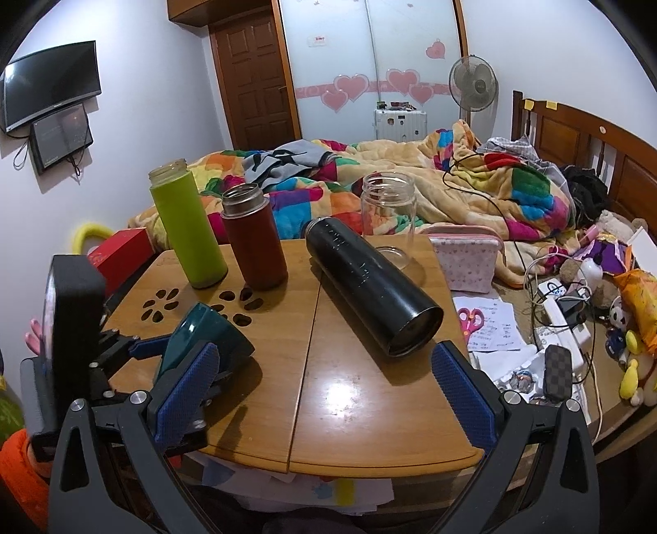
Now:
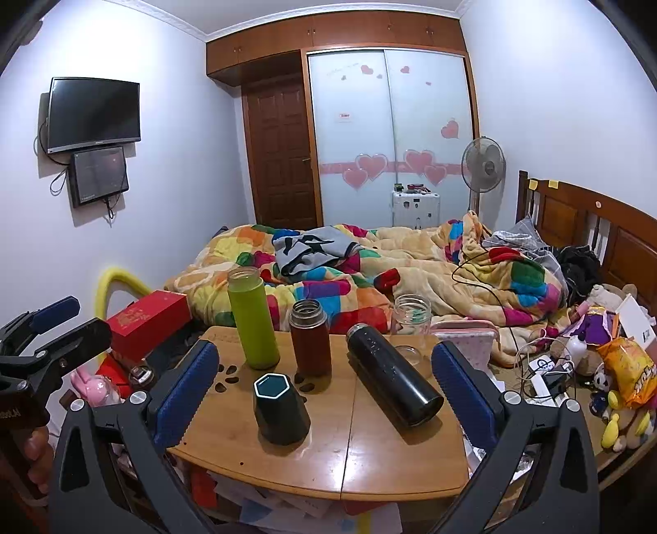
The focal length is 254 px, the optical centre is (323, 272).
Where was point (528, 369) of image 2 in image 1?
[537, 293]
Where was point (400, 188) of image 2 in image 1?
[383, 105]
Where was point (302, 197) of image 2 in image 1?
[281, 126]
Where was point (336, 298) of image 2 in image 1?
[305, 205]
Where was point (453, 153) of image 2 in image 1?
[440, 73]
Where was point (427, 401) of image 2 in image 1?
[418, 314]
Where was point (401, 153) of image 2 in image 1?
[383, 72]
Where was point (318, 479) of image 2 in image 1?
[256, 438]
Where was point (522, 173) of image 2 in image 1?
[516, 93]
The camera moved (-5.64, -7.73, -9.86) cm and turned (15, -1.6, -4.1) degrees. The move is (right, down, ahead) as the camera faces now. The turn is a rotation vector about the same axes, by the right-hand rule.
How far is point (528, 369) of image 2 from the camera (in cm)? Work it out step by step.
In image 1: (537, 293)
Lens distortion: too large to triangulate
Estimated depth ~ 51.3 cm
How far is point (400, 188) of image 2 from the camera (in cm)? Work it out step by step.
In image 1: (383, 105)
Lens distortion: too large to triangulate
Estimated depth ~ 187.1 cm
